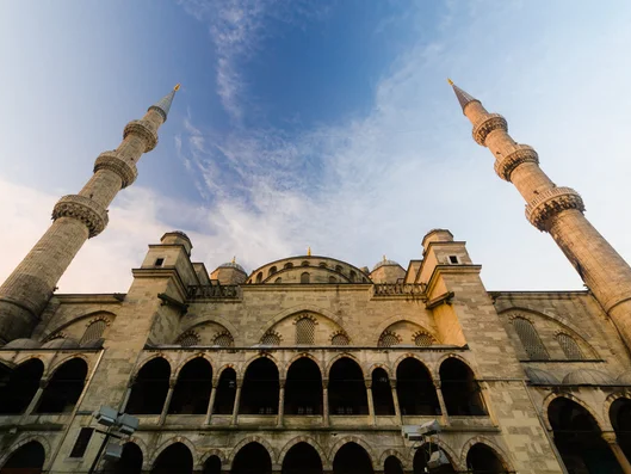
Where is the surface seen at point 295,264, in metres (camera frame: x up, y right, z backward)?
(-1.98, -1.47, -24.57)

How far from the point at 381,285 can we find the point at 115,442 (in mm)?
12754

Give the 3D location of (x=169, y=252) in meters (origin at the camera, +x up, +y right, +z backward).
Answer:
(-0.79, -7.23, -16.94)

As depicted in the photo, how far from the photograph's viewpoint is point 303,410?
14388 mm

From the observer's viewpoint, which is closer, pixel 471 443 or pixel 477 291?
pixel 471 443

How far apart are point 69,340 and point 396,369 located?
13540 mm

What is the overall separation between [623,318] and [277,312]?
51.6 feet

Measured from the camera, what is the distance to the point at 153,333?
1402 cm

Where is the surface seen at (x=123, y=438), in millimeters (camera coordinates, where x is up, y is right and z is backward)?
(-6598, -6283, -11109)

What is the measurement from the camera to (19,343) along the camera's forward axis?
1383cm

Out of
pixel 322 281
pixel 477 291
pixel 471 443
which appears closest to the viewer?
pixel 471 443

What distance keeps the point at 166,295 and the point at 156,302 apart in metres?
0.48

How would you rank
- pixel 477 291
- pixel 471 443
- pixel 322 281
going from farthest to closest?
1. pixel 322 281
2. pixel 477 291
3. pixel 471 443

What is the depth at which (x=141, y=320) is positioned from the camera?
46.2 feet

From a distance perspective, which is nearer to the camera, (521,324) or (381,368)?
(381,368)

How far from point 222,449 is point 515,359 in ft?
36.0

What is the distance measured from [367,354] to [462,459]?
4.30 meters

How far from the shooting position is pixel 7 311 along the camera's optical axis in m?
15.1

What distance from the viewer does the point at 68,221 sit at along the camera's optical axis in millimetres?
19299

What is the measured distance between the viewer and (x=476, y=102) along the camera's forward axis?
96.4 feet

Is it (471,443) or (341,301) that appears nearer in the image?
(471,443)

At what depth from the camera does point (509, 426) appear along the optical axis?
11.7m

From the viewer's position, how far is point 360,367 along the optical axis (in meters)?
13.1
